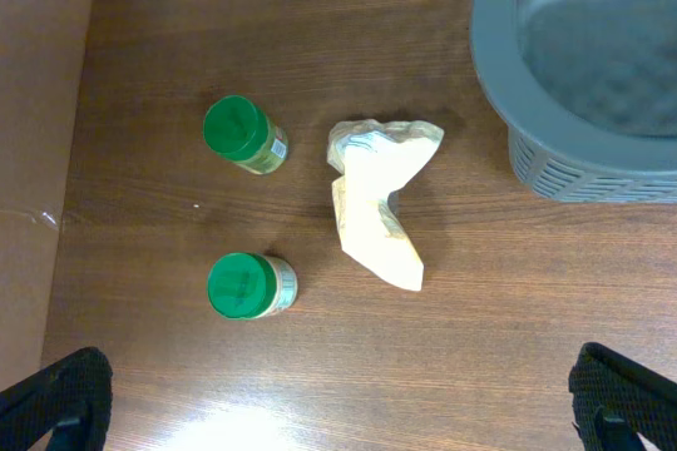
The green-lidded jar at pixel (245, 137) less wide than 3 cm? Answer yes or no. No.
